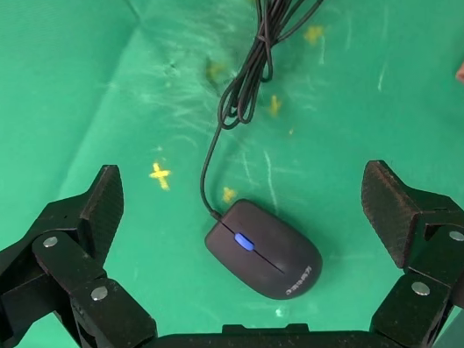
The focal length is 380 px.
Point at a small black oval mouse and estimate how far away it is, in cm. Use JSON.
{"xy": [265, 252], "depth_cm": 30.5}
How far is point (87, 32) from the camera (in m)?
0.243
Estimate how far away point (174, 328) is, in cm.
33.8
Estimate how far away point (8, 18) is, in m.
0.231
